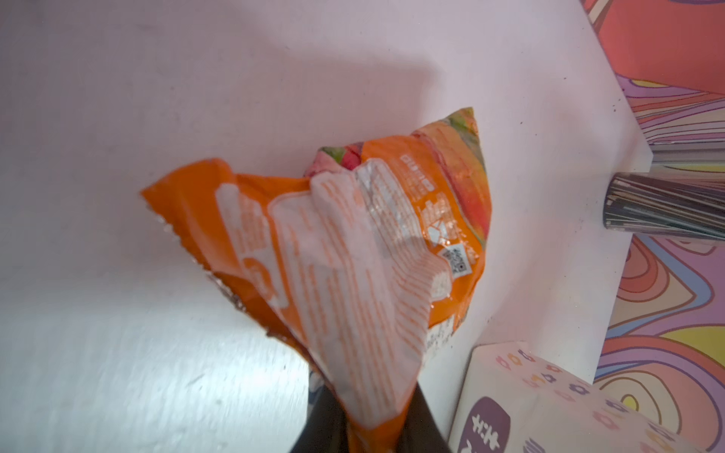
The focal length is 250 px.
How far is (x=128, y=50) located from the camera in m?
0.08

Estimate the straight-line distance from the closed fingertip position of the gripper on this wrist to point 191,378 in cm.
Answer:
7.5

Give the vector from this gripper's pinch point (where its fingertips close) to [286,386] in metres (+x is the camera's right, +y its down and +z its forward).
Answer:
(-0.040, 0.029, 0.037)

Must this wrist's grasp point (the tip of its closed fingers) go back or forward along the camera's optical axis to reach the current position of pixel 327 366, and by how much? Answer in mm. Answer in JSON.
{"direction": "back", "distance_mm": 32}

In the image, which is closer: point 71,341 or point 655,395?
point 71,341

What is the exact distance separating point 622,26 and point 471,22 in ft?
0.94

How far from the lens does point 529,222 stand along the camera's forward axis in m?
0.25

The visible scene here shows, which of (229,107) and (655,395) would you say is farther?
(655,395)

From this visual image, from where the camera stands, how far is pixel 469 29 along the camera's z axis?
163 mm

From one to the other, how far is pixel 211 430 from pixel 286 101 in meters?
0.14

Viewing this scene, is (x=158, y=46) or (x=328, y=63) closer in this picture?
(x=158, y=46)

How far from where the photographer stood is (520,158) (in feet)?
0.73

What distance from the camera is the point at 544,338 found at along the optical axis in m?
0.33

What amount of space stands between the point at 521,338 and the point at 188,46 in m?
0.36

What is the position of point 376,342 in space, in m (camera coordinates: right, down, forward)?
(0.003, 0.029, 0.065)

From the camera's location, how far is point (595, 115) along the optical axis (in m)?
0.31

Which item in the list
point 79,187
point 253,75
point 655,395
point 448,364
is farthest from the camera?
point 655,395

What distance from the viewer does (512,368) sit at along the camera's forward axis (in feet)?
0.74

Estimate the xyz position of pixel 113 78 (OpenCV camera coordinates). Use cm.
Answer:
(-8.0, -4.3, 8.0)

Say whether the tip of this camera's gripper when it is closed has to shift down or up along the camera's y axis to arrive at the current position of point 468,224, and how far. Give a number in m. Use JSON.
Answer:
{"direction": "up", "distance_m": 0.050}

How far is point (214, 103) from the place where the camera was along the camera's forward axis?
0.10 m

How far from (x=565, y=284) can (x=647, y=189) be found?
0.17 meters

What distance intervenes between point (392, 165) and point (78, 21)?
10.3 cm

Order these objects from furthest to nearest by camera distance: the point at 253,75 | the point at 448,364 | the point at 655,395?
the point at 655,395 → the point at 448,364 → the point at 253,75

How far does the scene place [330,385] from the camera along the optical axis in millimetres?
62

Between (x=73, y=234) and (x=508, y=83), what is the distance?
0.26 m

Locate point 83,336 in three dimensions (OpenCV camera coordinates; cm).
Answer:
(-9.6, 3.6, 8.7)
